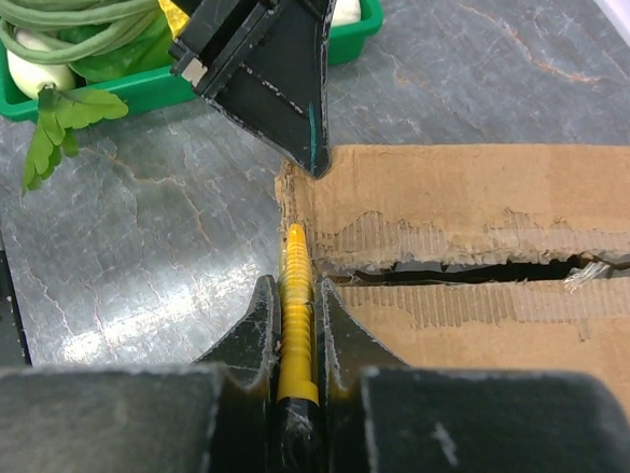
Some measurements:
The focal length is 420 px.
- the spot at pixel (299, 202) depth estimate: 9 in.
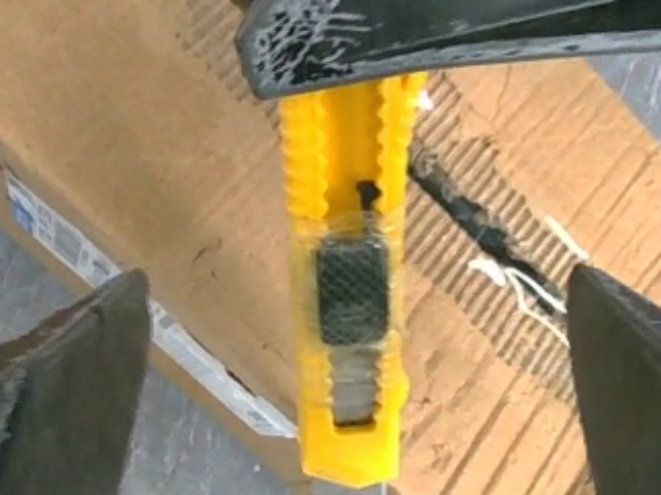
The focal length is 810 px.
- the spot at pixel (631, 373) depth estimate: 4 in.
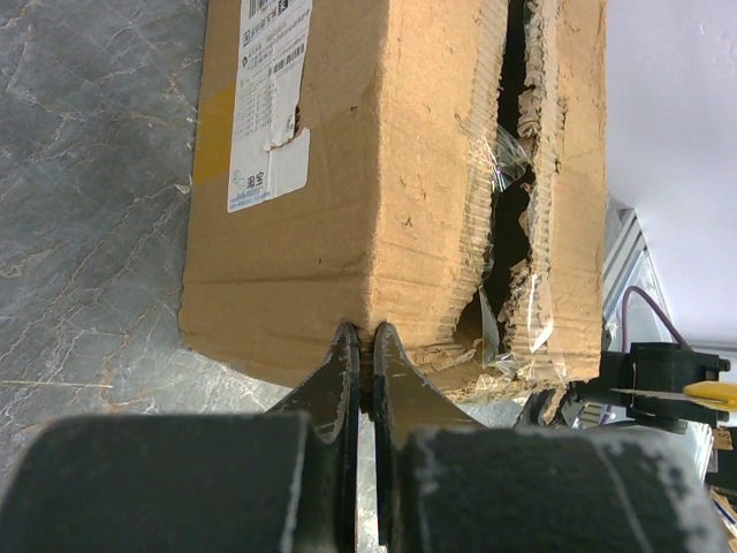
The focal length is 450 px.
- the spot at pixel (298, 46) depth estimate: 7 in.
